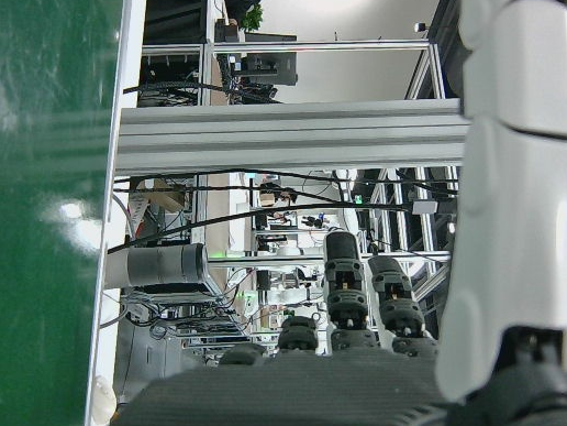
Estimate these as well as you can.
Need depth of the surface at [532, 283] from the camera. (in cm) 7 centimeters
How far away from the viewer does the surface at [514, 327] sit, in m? 0.07 meters
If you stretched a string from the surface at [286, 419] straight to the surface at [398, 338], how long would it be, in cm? 13 centimeters
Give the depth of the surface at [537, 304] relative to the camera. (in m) 0.07 meters
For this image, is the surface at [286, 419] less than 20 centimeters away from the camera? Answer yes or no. Yes
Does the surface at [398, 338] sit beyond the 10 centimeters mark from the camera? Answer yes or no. Yes
